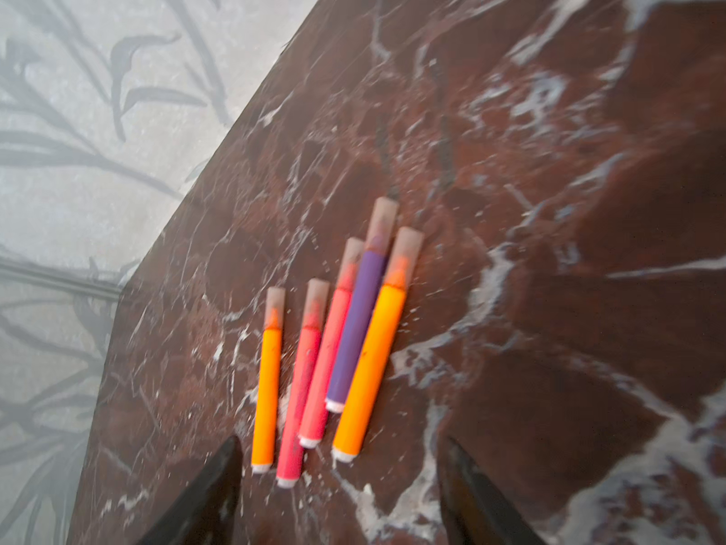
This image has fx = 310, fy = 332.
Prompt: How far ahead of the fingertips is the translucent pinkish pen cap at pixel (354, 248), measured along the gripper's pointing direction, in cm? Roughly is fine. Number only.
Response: 14

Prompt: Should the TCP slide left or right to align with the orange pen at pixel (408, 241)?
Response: right

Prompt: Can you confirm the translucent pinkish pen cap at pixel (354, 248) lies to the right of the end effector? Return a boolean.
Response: true

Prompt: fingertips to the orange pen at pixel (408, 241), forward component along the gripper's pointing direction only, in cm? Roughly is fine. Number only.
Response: 11

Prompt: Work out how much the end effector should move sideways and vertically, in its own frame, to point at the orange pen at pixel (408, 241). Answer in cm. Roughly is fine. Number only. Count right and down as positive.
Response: 5, -2

